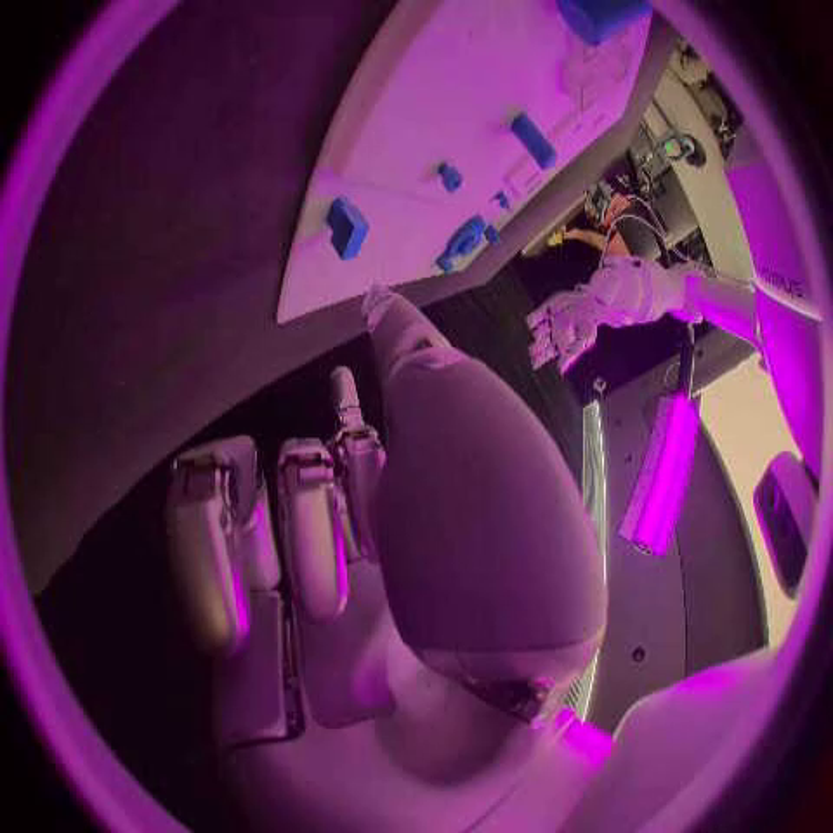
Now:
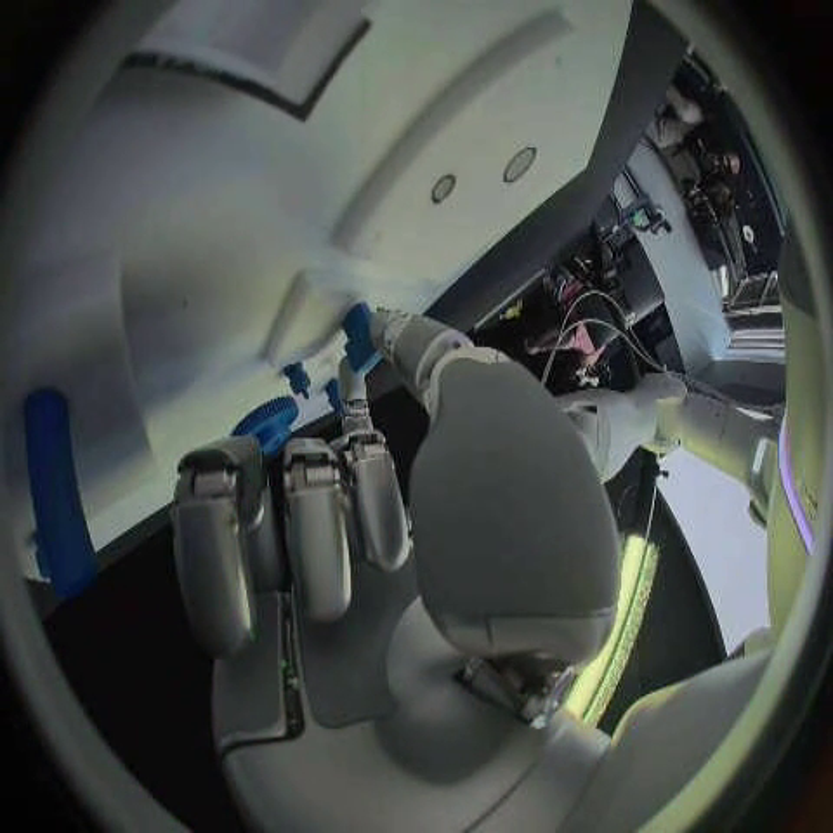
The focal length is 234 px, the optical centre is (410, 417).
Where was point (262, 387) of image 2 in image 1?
[486, 201]
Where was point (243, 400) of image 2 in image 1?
[479, 203]
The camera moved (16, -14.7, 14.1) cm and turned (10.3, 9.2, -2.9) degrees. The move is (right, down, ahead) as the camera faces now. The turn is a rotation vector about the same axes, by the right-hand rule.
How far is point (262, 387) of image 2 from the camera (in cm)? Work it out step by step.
In image 1: (486, 201)
Lens distortion: too large to triangulate
Estimated depth ≈ 13.8 cm
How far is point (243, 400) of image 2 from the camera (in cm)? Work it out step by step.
In image 1: (479, 203)
Lens distortion: too large to triangulate
Estimated depth ≈ 13.1 cm
